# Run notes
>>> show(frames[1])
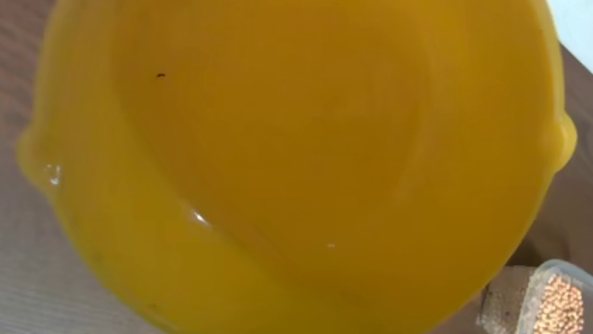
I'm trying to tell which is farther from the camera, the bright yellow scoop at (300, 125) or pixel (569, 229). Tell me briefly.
The farther one is pixel (569, 229).
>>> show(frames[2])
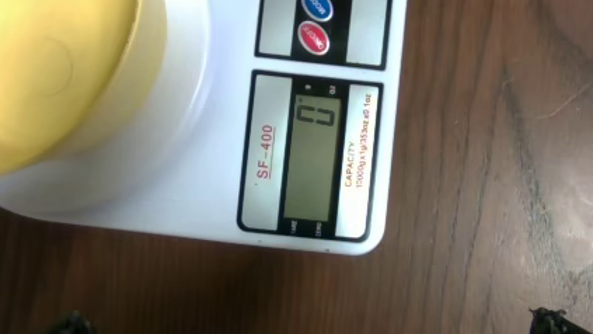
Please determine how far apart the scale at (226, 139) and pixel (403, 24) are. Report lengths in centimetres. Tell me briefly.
It comes to 9.0 centimetres.
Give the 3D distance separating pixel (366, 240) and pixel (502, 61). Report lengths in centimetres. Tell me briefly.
Best guess: 10.1 centimetres.
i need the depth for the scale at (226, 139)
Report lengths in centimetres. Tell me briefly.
The scale at (226, 139) sits about 19.3 centimetres away.
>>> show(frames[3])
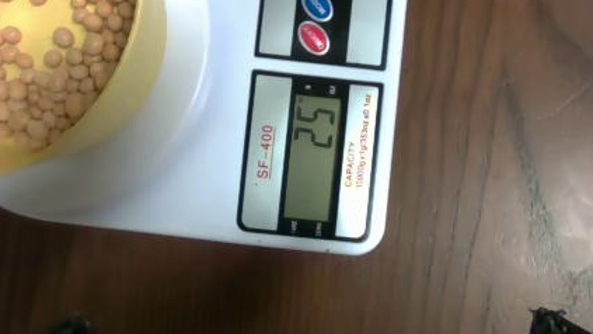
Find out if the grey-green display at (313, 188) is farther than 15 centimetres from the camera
Yep
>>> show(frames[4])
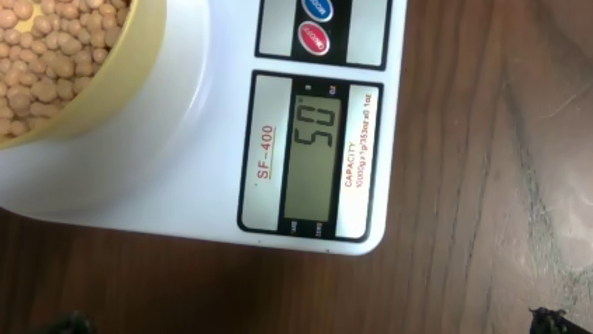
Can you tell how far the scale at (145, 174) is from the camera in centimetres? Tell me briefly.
19.5 centimetres, roughly.
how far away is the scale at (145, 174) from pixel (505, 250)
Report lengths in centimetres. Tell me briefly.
Approximately 15.9 centimetres.
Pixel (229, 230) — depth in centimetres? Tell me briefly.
19.4 centimetres from the camera.
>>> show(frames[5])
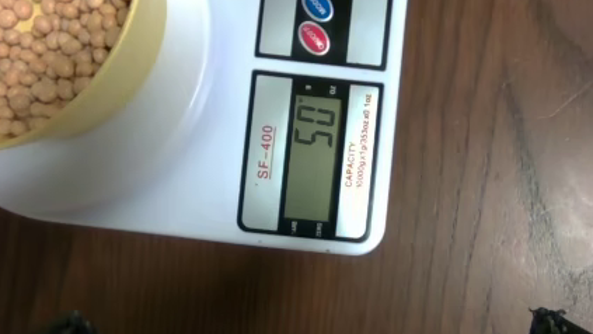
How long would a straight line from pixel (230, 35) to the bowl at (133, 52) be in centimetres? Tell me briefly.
My estimate is 5.9 centimetres.
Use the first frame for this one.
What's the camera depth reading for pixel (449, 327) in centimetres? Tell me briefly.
48.8 centimetres or so.
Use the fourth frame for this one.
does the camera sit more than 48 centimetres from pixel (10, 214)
Nope
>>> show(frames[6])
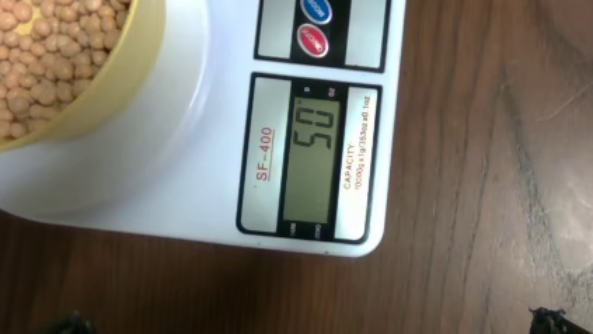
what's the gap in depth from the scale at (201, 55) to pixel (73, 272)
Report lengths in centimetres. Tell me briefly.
It's 3.1 centimetres farther away.
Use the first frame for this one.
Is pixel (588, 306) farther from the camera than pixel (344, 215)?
Yep
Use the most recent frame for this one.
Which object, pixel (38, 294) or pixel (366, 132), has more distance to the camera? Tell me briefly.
Farther: pixel (38, 294)
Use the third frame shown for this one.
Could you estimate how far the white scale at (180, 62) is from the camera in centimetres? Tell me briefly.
About 18.9 centimetres from the camera.
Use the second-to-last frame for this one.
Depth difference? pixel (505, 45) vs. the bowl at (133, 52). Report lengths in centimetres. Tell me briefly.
Pixel (505, 45) sits 5.3 centimetres further back.
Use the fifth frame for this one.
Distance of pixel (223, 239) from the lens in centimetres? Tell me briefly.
About 19.6 centimetres.
